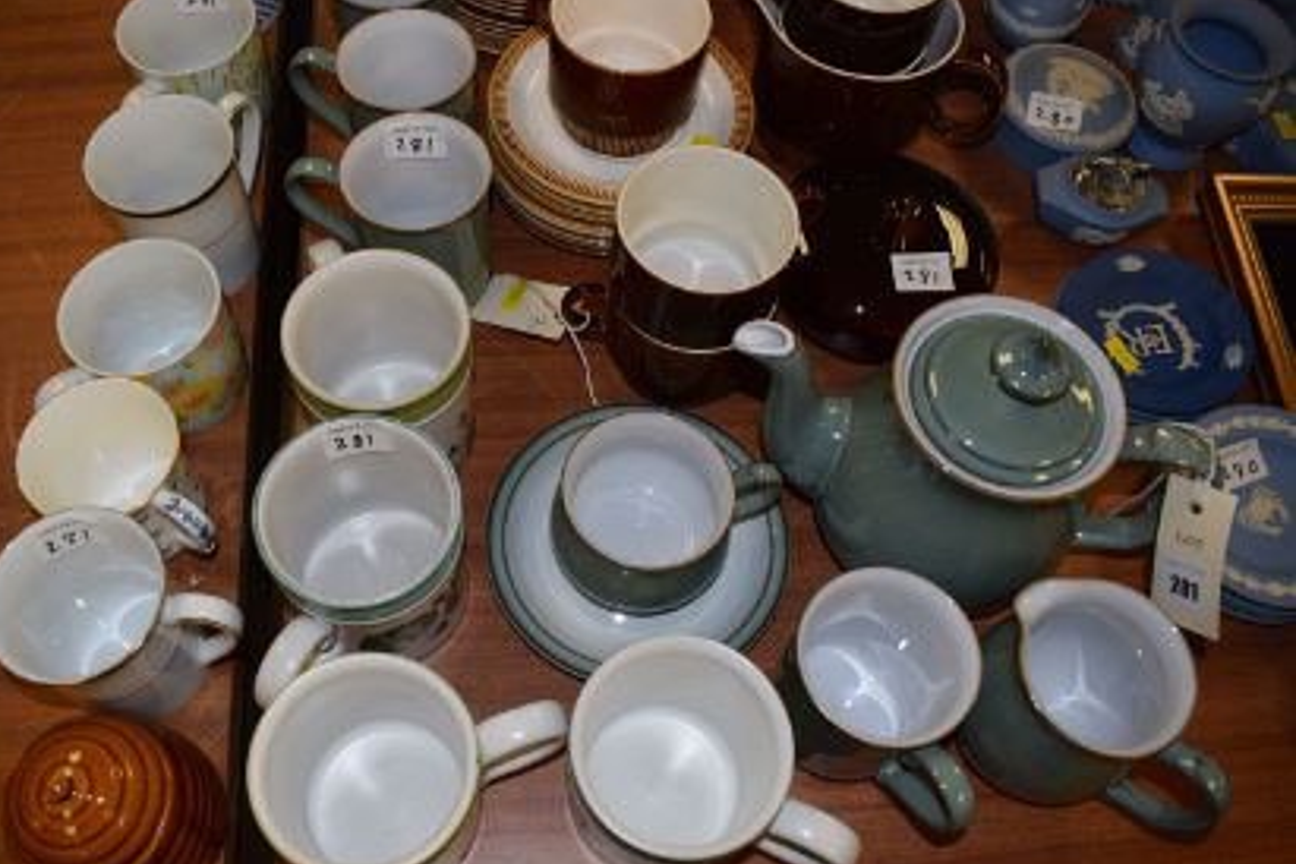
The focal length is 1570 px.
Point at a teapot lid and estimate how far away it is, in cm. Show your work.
Pixel: (1010, 398)
Edge pixels: (903, 338), (1117, 455)
Size in pixels = √((1117 − 903)² + (455 − 338)²) = 244 px
True size ≈ 10.1 cm
Distance from the camera = focal length × true size / size in pixels = 1570 × 10.1 / 244 = 65.0 cm
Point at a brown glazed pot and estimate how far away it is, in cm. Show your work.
Pixel: (111, 815)
Edge pixels: (4, 808), (225, 821)
Size in pixels = √((225 − 4)² + (821 − 808)²) = 221 px
True size ≈ 8.8 cm
Distance from the camera = focal length × true size / size in pixels = 1570 × 8.8 / 221 = 62.5 cm
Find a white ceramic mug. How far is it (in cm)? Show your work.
Pixel: (383, 774)
Edge pixels: (250, 802), (566, 729)
Size in pixels = √((566 − 250)² + (802 − 729)²) = 324 px
True size ≈ 14.0 cm
Distance from the camera = focal length × true size / size in pixels = 1570 × 14.0 / 324 = 67.8 cm
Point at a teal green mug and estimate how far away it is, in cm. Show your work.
Pixel: (1092, 707)
Edge pixels: (1007, 622), (1212, 827)
Size in pixels = √((1212 − 1007)² + (827 − 622)²) = 290 px
True size ≈ 12.6 cm
Distance from the camera = focal length × true size / size in pixels = 1570 × 12.6 / 290 = 68.2 cm
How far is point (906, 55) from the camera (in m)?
0.795
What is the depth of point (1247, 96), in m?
0.837
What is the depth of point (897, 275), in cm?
78.9
